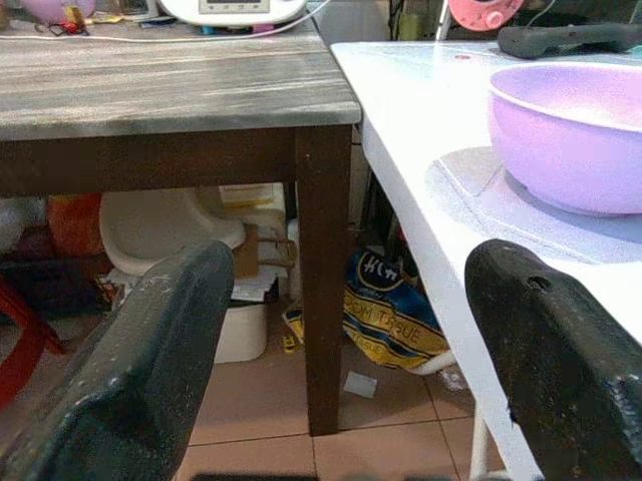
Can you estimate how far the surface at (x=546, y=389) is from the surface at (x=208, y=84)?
Around 0.466 m
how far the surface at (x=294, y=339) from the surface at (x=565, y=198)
Around 0.887 m
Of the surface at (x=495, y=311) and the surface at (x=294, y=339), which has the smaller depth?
The surface at (x=495, y=311)
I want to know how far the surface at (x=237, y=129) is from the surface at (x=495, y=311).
Around 0.366 m
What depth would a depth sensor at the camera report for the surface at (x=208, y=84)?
Around 0.455 m
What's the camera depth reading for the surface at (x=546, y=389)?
Around 0.069 m
